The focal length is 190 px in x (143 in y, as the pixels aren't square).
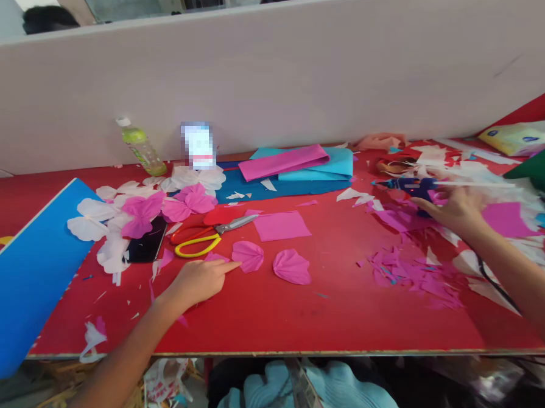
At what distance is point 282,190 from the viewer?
1.716 ft

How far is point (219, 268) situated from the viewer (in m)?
0.297

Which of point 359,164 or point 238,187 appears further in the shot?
point 359,164

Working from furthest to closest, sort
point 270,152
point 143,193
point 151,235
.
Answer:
point 270,152 > point 143,193 > point 151,235

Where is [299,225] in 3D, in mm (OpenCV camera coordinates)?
(57, 64, 439)

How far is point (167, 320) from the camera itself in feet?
0.763

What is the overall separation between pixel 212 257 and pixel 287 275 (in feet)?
0.493

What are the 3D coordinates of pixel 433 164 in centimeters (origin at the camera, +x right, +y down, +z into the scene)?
(40.8, -13.5, 59.2)

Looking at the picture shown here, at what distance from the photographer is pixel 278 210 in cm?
47.0

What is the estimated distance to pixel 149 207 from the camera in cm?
41.6

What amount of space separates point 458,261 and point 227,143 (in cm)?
63.7

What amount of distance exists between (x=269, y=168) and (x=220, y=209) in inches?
7.80

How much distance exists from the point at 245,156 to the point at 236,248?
0.382 meters

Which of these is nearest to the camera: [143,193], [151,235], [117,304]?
[117,304]

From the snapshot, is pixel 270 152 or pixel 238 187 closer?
pixel 238 187

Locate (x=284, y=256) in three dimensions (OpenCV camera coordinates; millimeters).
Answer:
(21, 134, 376)

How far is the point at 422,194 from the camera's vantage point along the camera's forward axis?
467 mm

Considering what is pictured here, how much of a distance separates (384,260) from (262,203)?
11.16 inches

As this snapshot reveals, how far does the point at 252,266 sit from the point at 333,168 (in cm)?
40.5

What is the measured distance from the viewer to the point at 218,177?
524mm

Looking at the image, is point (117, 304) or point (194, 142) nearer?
point (117, 304)

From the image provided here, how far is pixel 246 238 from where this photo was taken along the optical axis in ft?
1.315

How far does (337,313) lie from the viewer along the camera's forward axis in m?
0.314
